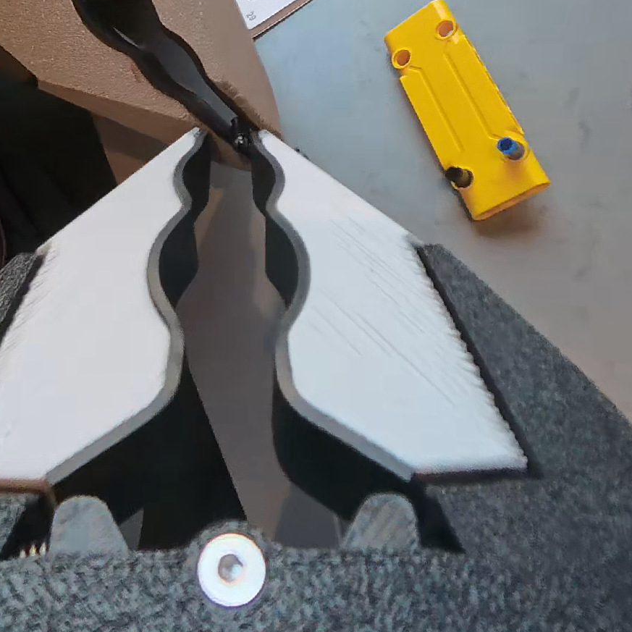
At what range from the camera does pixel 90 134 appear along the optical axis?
0.350 meters

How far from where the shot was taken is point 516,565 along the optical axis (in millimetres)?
65

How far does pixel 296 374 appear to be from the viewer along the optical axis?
79 millimetres

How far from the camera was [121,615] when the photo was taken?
53 millimetres

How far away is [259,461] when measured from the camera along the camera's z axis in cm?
18.5

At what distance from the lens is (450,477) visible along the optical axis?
0.071m

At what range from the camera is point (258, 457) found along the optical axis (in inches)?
7.30

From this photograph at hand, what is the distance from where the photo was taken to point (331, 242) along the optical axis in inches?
3.89
